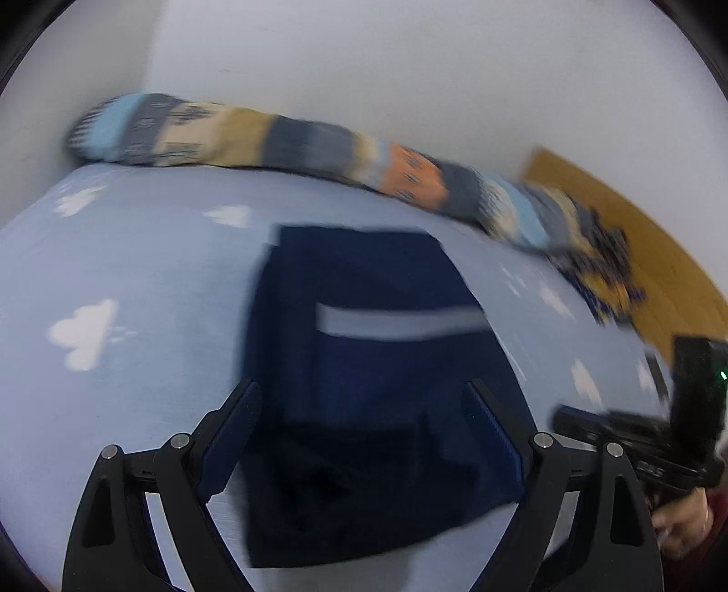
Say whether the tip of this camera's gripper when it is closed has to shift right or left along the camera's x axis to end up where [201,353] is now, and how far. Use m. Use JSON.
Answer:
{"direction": "left", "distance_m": 0.145}

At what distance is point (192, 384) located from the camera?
0.202 m

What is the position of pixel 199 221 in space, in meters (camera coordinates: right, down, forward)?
(-0.252, -0.131, 0.377)

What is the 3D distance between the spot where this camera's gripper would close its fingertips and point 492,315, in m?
0.369

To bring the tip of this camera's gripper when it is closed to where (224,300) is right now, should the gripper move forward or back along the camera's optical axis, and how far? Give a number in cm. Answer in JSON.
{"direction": "forward", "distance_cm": 14.8}

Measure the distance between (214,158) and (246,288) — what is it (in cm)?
46.6

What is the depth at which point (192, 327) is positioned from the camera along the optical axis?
0.242m

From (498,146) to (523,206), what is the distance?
63.5 centimetres

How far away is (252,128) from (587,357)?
904 mm

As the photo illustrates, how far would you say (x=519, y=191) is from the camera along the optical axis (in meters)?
0.853

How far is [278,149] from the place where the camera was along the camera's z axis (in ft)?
1.860

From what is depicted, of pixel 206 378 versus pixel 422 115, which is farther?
pixel 422 115

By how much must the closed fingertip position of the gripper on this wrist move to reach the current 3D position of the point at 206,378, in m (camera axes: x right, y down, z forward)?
(-0.131, 0.029, 0.080)

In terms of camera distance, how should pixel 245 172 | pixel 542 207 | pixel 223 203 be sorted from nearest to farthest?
1. pixel 223 203
2. pixel 245 172
3. pixel 542 207

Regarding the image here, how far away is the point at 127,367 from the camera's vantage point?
0.185 metres

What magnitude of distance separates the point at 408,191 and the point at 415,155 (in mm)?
136

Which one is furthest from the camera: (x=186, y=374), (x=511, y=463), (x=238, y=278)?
(x=238, y=278)

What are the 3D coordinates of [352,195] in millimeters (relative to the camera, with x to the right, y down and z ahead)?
(-17, -261, 635)

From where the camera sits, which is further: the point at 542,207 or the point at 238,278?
the point at 542,207

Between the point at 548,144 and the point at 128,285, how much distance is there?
184.4 centimetres

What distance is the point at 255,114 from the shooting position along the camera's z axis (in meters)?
0.550

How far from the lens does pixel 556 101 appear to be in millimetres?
926

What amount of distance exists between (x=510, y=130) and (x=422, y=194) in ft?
3.070

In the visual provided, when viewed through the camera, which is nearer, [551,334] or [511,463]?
[511,463]

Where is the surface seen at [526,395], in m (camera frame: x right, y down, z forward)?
(0.223, 0.121, 0.313)

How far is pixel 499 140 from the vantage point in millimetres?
1121

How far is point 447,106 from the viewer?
0.984 meters
